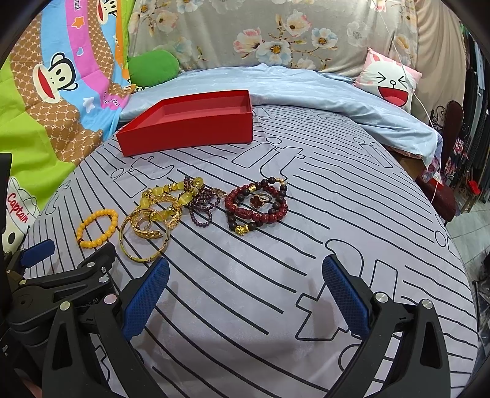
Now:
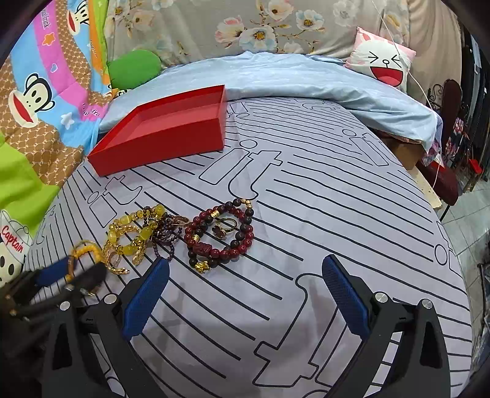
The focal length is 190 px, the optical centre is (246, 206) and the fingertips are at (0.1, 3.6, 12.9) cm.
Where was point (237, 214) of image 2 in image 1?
[270, 190]
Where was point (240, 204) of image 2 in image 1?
[274, 182]
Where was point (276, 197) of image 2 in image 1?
[303, 181]
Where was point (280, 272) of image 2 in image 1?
[311, 237]
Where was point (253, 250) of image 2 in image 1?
[287, 219]
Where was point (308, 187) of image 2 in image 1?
[329, 176]
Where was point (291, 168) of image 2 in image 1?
[313, 162]
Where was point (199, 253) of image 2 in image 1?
[240, 217]
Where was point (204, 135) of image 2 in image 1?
[237, 127]
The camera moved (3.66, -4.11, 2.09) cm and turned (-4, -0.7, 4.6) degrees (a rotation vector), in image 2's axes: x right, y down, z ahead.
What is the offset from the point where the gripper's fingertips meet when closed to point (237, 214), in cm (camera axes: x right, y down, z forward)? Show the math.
Match in image 1: (270, 190)
Lens distortion: small
Without the rotation = (270, 190) rotated by (4, 0.7, -4.6) degrees = (271, 175)
Shift in y = 175 - 214 = -39 px
Pixels from centre = 175 - 206 = -31 px
Depth = (focal length × move down - pixels from centre × move ahead) / shift = (190 × (-4.11) - (-31) × 2.09) / (-39) = (-780.9 - (-64.79)) / (-39) = -716.11 / (-39) = 18.4 cm
Right of the camera = (x - centre x) × depth / focal length = (237 - 246) × 18.4 / 190 = -0.9 cm
Down from the camera = (y - centre y) × depth / focal length = (214 - 206) × 18.4 / 190 = 0.8 cm
Offset = (right, down, depth) - fingertips = (-0.9, 0.8, 18.4) - (0.1, 3.6, 12.9) = (-1.0, -2.8, 5.5) cm
Would closing now pinch that exact spot? no
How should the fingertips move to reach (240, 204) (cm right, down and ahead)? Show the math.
Match in image 1: (274, 182)
Lens distortion: small
Without the rotation = (274, 182) rotated by (4, 0.7, -4.6) degrees = (274, 166)
Shift in y = 166 - 204 = -38 px
Pixels from centre = 166 - 206 = -40 px
Depth = (focal length × move down - pixels from centre × move ahead) / shift = (190 × (-4.11) - (-40) × 2.09) / (-38) = (-780.9 - (-83.6)) / (-38) = -697.3 / (-38) = 18.3 cm
Right of the camera = (x - centre x) × depth / focal length = (240 - 246) × 18.3 / 190 = -0.6 cm
Down from the camera = (y - centre y) × depth / focal length = (204 - 206) × 18.3 / 190 = -0.2 cm
Offset = (right, down, depth) - fingertips = (-0.6, -0.2, 18.3) - (0.1, 3.6, 12.9) = (-0.7, -3.8, 5.4) cm
Would closing now pinch that exact spot? no
